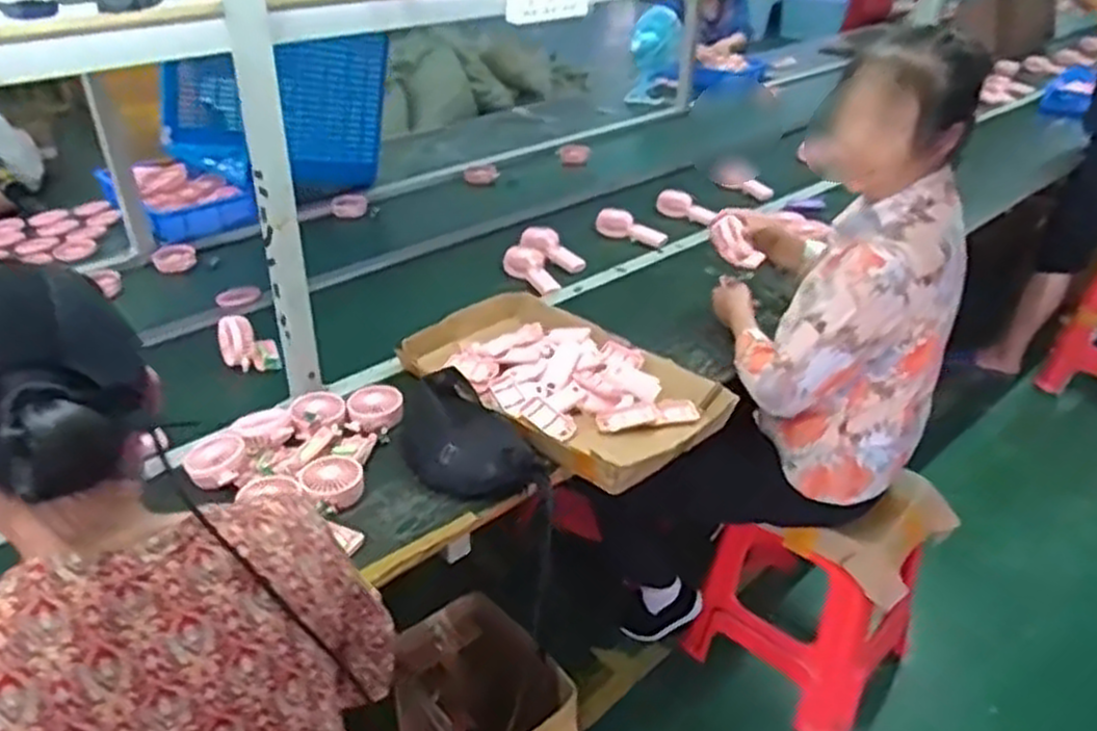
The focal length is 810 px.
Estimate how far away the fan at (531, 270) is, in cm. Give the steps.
Edge pixels: (505, 251), (560, 287)
Actual size ≈ 14.0 cm
Apparent size = √((560 - 505)² + (287 - 251)²) = 66 px
Distance = focal length · actual size / apparent size = 810 · 14.0 / 66 = 171.8 cm
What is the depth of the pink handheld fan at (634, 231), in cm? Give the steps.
Edge pixels: (595, 219), (667, 236)
Actual size ≈ 17.0 cm
Apparent size = √((667 - 595)² + (236 - 219)²) = 74 px
Distance = focal length · actual size / apparent size = 810 · 17.0 / 74 = 186.1 cm
